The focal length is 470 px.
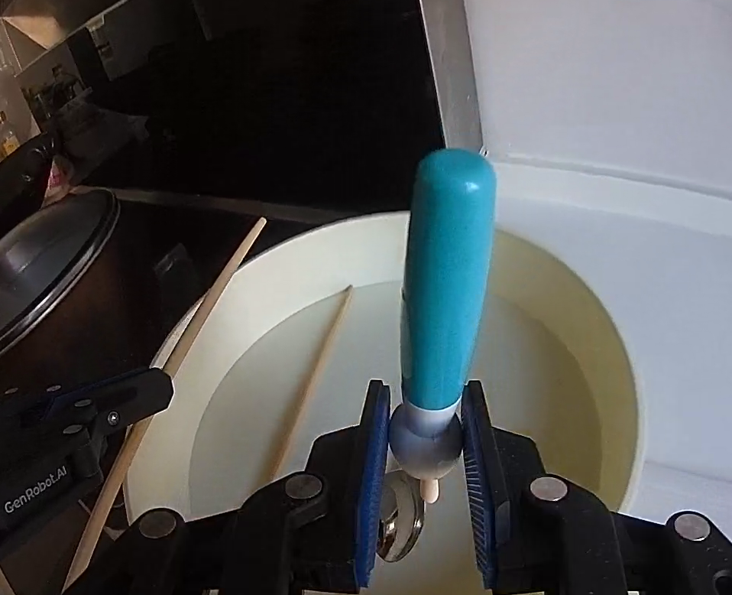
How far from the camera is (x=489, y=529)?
72mm

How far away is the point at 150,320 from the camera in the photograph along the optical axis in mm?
329

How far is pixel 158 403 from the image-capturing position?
18.7 centimetres

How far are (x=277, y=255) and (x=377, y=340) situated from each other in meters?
0.095

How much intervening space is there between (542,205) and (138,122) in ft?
1.749

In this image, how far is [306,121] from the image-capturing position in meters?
0.414

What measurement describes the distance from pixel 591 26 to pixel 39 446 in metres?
0.419

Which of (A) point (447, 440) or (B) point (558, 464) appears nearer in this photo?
(A) point (447, 440)

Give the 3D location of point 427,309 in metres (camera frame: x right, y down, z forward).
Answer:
(0.011, 0.002, 0.082)

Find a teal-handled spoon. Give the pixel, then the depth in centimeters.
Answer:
(447, 295), 7.8 centimeters

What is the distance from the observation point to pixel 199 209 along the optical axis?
1.977ft

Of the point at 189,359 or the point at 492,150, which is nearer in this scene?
the point at 189,359

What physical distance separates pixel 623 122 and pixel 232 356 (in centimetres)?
37.3

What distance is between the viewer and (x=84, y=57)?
0.532 m

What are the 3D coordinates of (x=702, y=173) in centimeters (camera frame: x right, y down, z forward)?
(29.0, -10.9, 32.3)

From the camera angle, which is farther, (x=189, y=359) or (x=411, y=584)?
(x=189, y=359)

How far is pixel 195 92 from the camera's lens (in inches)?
18.25

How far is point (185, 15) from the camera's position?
15.26 inches
